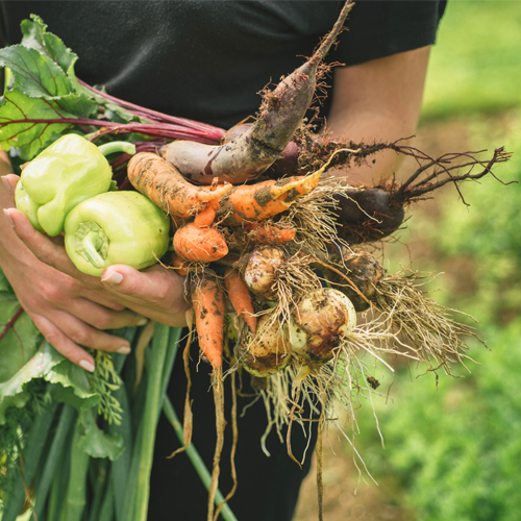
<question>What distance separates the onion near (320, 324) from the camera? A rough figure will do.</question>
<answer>roughly 59cm</answer>
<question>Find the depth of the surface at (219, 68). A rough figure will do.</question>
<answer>roughly 72cm</answer>
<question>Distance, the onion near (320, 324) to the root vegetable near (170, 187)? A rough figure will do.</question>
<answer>roughly 18cm</answer>
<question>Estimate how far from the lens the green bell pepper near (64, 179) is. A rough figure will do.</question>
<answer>roughly 60cm</answer>
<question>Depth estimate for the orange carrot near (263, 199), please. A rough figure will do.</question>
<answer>roughly 61cm</answer>
